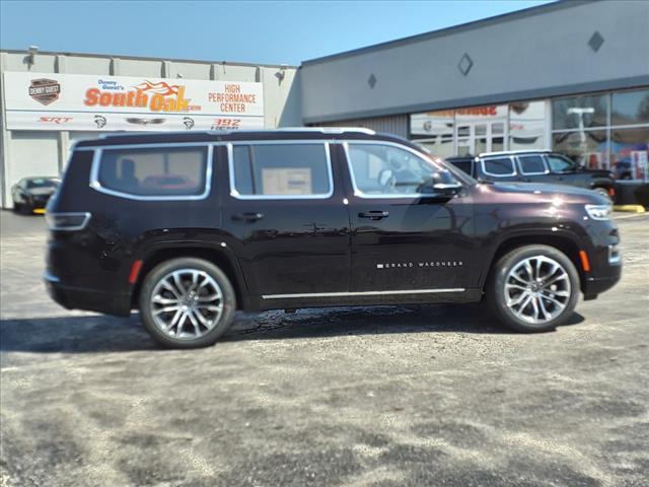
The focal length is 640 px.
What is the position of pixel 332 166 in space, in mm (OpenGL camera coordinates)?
(67, 673, -5617)

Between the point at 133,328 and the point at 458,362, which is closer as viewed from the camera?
the point at 458,362

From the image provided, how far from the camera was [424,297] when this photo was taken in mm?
5652

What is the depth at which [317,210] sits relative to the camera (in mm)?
5484

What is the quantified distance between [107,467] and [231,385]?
1.30m

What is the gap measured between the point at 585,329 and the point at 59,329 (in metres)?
5.07

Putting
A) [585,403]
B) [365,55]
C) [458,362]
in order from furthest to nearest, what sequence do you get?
[365,55]
[458,362]
[585,403]

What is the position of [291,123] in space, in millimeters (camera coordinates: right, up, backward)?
(-1764, 6431, -34188)

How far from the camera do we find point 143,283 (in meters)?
5.45

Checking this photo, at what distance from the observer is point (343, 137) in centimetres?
573

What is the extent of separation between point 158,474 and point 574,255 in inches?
163

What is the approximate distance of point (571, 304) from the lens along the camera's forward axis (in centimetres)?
568

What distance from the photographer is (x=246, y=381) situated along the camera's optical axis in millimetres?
4621

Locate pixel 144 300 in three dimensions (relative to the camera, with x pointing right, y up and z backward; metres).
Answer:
(-1.52, -0.49, -5.41)

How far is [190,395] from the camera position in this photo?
4.39m

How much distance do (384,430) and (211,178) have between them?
2789 millimetres

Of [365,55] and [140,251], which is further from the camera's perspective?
[365,55]

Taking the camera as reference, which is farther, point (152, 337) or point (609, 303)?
point (609, 303)

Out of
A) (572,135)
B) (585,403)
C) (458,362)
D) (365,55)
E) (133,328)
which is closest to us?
(585,403)

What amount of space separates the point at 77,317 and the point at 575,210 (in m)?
5.19

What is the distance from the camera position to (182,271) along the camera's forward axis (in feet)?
17.8

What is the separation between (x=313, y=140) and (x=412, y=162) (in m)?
0.90

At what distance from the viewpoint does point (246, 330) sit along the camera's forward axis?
246 inches
